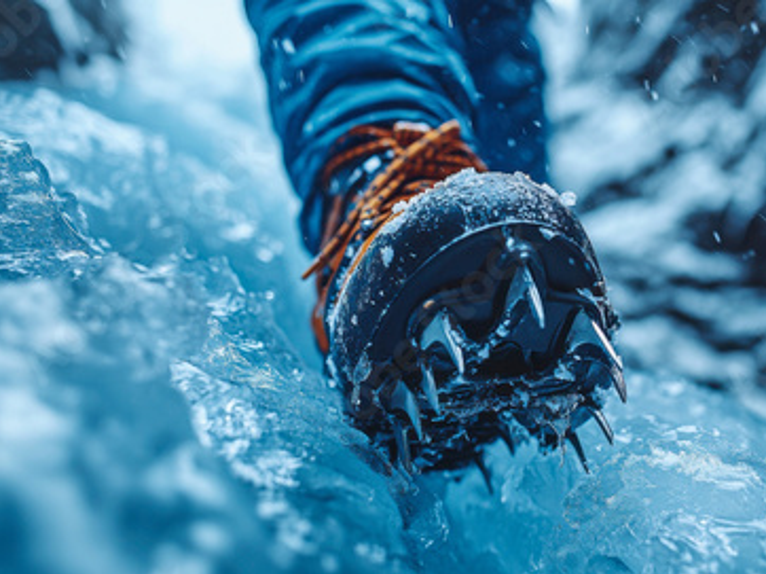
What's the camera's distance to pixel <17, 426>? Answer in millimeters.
158 millimeters
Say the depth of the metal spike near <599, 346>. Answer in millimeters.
231 millimeters
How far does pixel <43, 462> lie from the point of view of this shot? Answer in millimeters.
154 millimeters
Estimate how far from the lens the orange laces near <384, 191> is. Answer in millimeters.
305 millimeters
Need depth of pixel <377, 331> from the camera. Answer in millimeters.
226 millimeters
